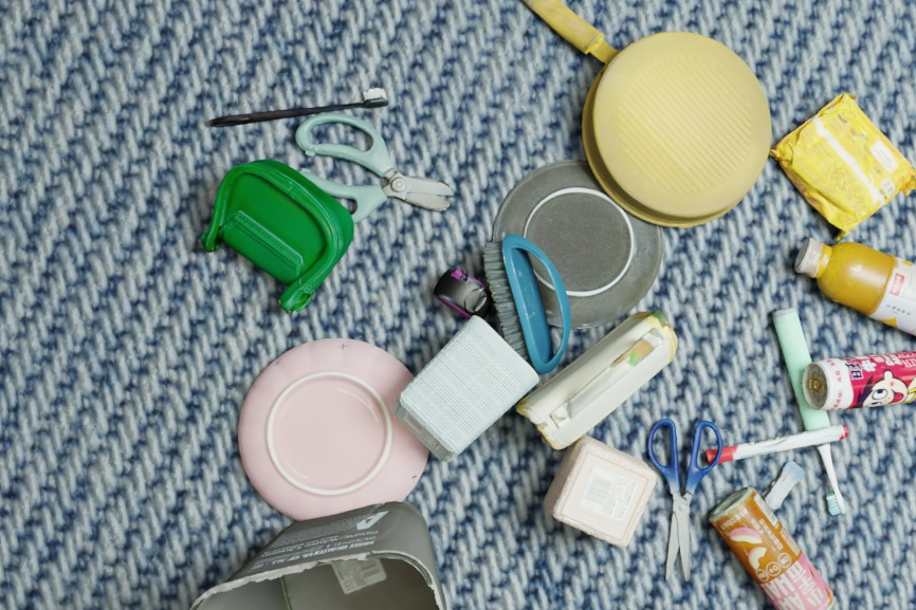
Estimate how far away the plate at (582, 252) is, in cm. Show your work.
Opposite edges: (521, 178), (640, 301)
Real size across the view ≈ 17.7 cm
Size in pixels = √((640 - 521)² + (301 - 178)²) = 171 px
Focal length ≈ 970 px
Depth = focal length · real size / size in pixels = 970 · 17.7 / 171 = 100.4 cm
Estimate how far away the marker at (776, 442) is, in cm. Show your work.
Opposite edges: (704, 458), (848, 431)
Real size across the view ≈ 15.2 cm
Size in pixels = √((848 - 704)² + (458 - 431)²) = 147 px
Depth = focal length · real size / size in pixels = 970 · 15.2 / 147 = 100.3 cm
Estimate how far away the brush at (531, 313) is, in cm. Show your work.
Opposite edges: (510, 234), (552, 371)
Real size across the view ≈ 14.2 cm
Size in pixels = √((552 - 510)² + (371 - 234)²) = 143 px
Depth = focal length · real size / size in pixels = 970 · 14.2 / 143 = 96.3 cm
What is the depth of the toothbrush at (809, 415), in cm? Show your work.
Opposite edges: (782, 308), (842, 513)
Real size across the view ≈ 22.4 cm
Size in pixels = √((842 - 782)² + (513 - 308)²) = 214 px
Depth = focal length · real size / size in pixels = 970 · 22.4 / 214 = 101.5 cm
